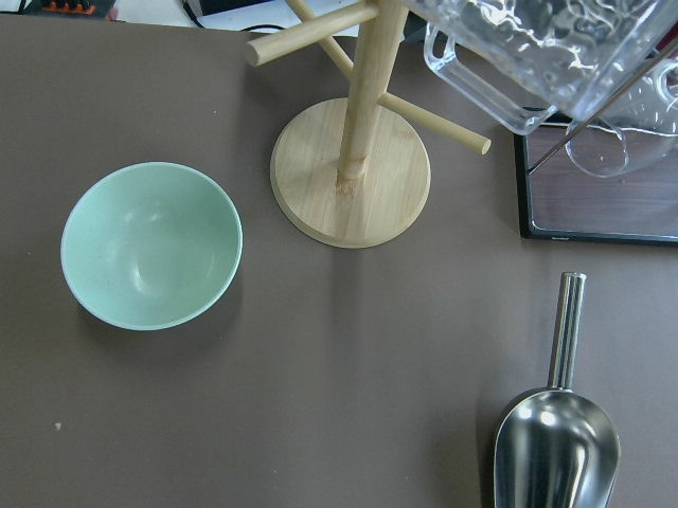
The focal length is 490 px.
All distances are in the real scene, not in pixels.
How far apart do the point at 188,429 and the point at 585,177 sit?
16.87 inches

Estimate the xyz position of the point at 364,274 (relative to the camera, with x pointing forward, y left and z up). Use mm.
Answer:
(439, -22, -20)

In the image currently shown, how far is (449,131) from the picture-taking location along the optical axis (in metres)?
0.302

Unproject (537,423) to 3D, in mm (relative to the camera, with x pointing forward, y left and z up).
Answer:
(384, -155, -135)

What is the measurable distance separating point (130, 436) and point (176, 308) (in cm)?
10.8

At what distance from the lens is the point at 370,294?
1.426 ft

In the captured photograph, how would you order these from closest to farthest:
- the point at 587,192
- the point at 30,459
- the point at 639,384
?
the point at 30,459 < the point at 639,384 < the point at 587,192

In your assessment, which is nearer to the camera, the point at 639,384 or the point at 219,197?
the point at 219,197

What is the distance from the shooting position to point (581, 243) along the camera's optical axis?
46.4 centimetres

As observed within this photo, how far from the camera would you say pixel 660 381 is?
1.422 feet

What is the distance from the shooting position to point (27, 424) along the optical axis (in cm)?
38.4

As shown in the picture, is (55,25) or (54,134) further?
(55,25)

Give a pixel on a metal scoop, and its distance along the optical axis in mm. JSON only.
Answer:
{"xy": [556, 451], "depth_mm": 378}

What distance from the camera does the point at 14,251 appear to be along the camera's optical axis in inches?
16.55

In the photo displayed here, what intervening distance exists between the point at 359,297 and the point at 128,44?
0.337 meters

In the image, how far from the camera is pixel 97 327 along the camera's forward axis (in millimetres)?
409

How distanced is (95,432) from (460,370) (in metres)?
0.302

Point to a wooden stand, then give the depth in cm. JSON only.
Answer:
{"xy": [353, 170], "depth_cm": 43.1}

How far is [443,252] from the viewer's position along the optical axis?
451 mm
